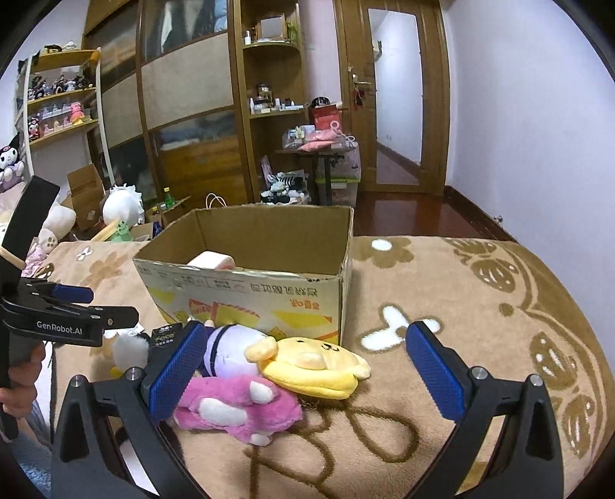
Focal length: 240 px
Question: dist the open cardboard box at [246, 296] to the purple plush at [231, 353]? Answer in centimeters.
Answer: 5.5 cm.

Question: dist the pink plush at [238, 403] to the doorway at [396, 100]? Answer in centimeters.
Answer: 203.6 cm.

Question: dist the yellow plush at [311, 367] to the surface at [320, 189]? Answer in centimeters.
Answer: 144.4 cm.

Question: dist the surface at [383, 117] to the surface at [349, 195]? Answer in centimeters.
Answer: 76.3 cm.

